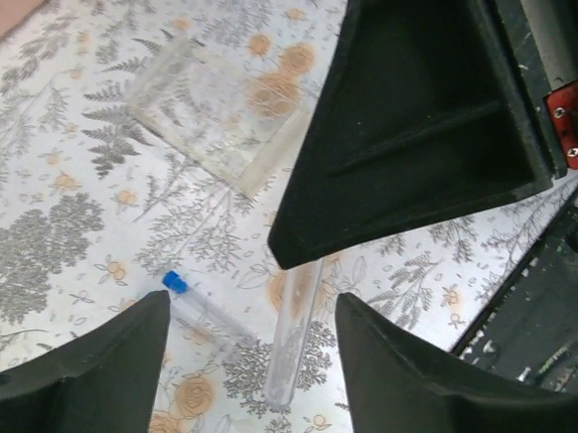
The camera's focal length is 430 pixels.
**Question:** Which way, up or down in the image, would the floral-print table cover at (24, 208) have to slide to end up at the blue cap at (176, 281)?
**Answer:** Down

**Question:** From the viewpoint of the camera, is the floral-print table cover at (24, 208) to the right or left of the blue cap at (176, 281)?
**Answer:** Left

**Question:** Would 16 inches of travel straight ahead put the fingertips short of the floral-print table cover at (24, 208)? Answer yes or no.
**Answer:** No

